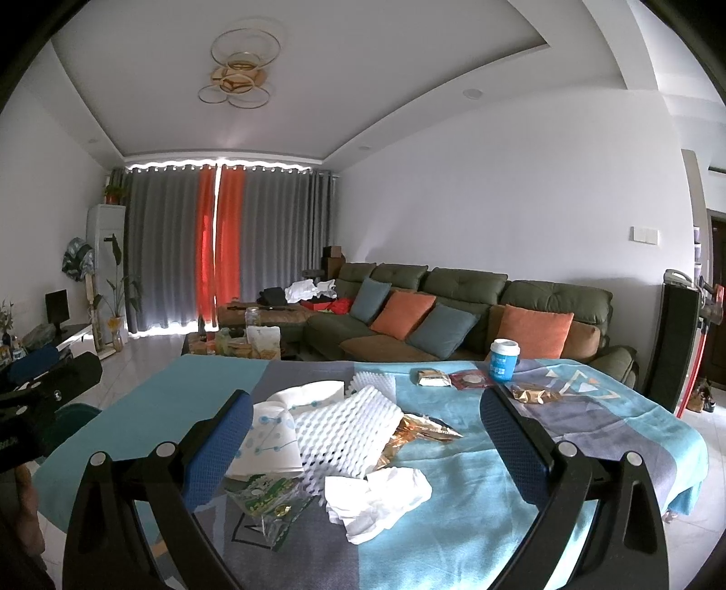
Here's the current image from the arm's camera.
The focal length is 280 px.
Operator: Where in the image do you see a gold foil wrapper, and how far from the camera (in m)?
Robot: (x=418, y=431), 0.3 metres
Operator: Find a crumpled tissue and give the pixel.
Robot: (x=377, y=499)
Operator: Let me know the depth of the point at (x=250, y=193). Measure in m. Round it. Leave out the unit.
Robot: 3.4
